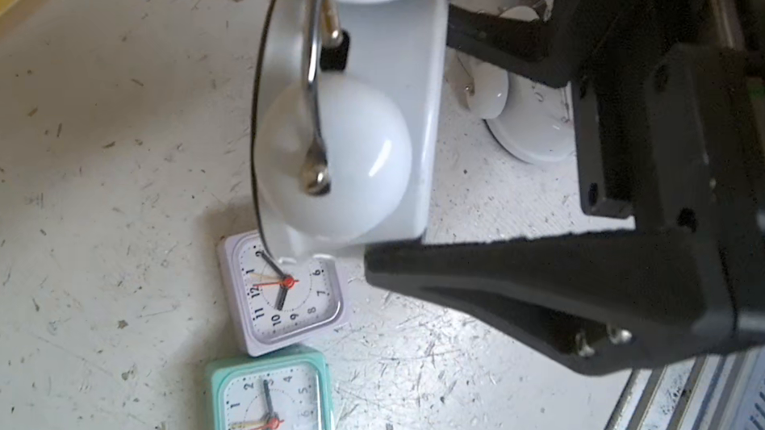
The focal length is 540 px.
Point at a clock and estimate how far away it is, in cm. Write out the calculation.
Position in the image: (286, 304)
Edge pixels: (228, 301), (334, 266)
Apparent size = √((334 - 228)² + (301 - 266)²) = 112 px
Real size ≈ 6.0 cm
Distance = focal length · real size / apparent size = 540 · 6.0 / 112 = 28.9 cm
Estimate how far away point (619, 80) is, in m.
0.175
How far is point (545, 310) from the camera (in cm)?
15.1
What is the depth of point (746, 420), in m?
0.405
